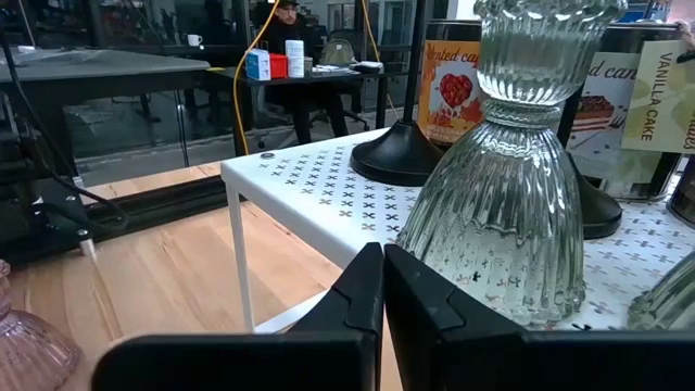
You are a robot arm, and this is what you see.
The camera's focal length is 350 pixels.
Prompt: Which has the larger distance to the camera, the point at column 515, row 192 or the point at column 364, row 272?
Response: point at column 515, row 192

Prompt: I want to know how far the greenish holder seen at column 510, row 217 is from the camera. (in millimeters) Number only.
Response: 108

Prompt: Work out which of the point at column 335, row 237 and the point at column 491, row 124 is closer to the camera.
Response: point at column 491, row 124

Prompt: How much distance separates the camera from the point at column 469, row 49 (millimeters)? Number only.
Response: 218

Prompt: I'd like the distance from the camera to the point at column 304, row 108. (in millimeters) Number only.
Response: 2815

Prompt: Guess how far the point at column 333, row 96 is from the lens. (in millimeters) Number only.
Response: 2882

